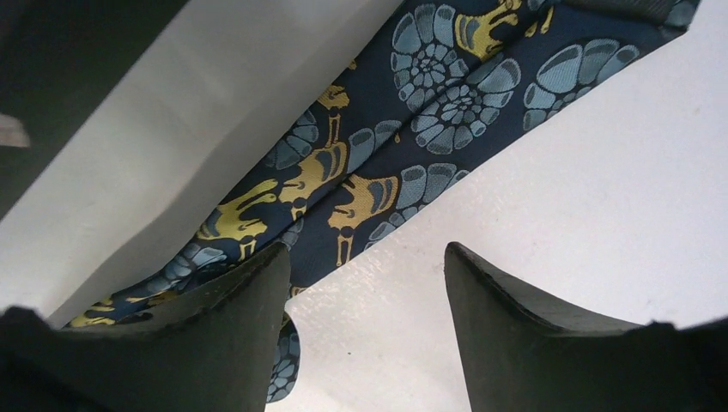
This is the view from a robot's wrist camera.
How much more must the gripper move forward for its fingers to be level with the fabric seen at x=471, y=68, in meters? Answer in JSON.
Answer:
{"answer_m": 0.049}
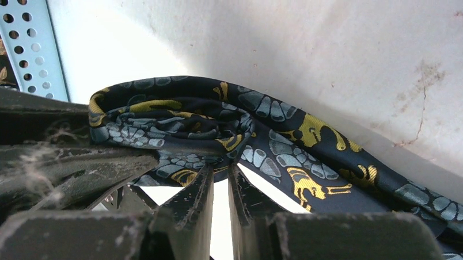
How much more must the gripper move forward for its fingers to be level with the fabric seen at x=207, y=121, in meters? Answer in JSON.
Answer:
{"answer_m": 0.014}
